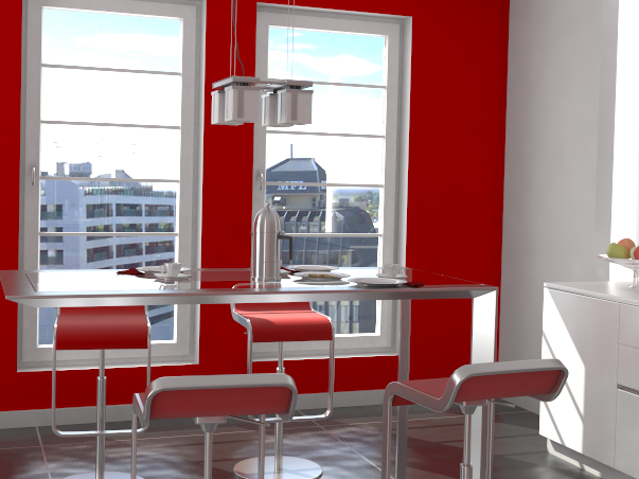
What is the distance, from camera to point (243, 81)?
3294 millimetres

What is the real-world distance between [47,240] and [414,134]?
2.29 m

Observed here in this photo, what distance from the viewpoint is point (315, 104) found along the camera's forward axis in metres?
5.72

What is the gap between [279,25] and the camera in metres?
5.58

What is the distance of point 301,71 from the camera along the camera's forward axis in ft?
18.6

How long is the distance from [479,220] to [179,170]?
1949mm

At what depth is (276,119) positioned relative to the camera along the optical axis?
11.7 ft

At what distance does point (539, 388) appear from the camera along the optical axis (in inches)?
113

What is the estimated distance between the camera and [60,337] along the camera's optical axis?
12.8 feet

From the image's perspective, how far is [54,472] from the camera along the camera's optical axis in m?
4.36

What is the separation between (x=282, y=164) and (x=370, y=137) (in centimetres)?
60

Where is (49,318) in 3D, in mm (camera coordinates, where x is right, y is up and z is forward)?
(-1507, -439, 5250)

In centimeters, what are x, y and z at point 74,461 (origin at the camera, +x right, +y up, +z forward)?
(-117, -106, 453)

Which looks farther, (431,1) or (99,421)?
(431,1)

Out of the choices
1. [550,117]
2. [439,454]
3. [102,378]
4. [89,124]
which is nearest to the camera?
[102,378]

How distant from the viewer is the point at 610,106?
5.19 m

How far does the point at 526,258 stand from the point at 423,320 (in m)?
0.75

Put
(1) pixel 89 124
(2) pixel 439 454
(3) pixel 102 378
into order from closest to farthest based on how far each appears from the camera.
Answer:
1. (3) pixel 102 378
2. (2) pixel 439 454
3. (1) pixel 89 124

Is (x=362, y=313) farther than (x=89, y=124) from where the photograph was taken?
Yes

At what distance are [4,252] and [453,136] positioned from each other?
2777mm

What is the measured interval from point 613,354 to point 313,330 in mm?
1377

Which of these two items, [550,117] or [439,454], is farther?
[550,117]

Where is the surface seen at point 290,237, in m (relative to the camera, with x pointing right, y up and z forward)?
(-0.11, 0.01, 3.46)
